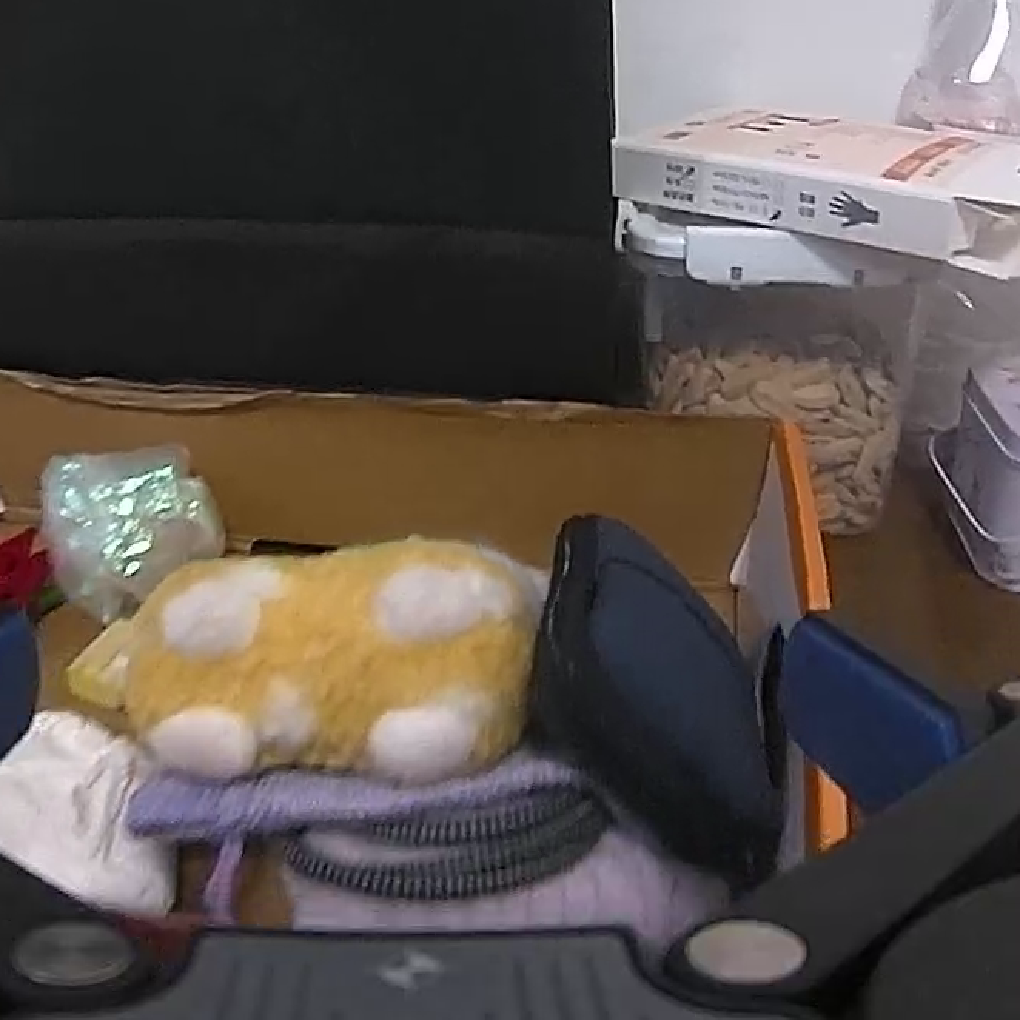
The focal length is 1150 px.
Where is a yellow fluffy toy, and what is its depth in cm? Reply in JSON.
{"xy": [381, 658], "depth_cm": 25.1}
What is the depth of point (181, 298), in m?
0.42
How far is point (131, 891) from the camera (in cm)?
26.3
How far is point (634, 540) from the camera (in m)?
0.32
